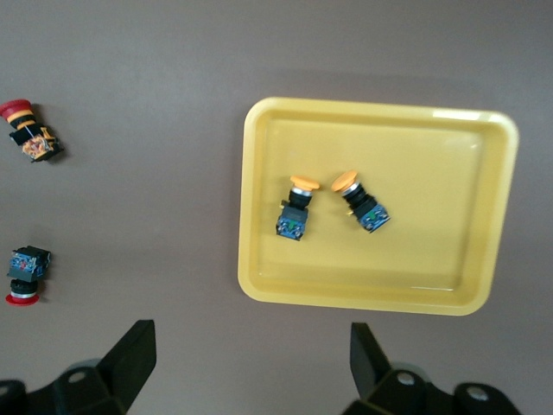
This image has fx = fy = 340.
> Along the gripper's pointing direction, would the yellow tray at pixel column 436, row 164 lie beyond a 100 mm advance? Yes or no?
yes
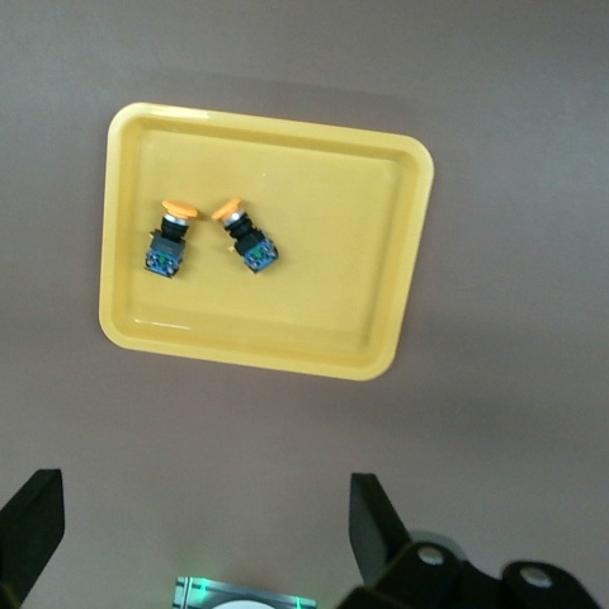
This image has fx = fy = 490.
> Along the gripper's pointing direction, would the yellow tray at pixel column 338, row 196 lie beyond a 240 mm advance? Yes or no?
yes
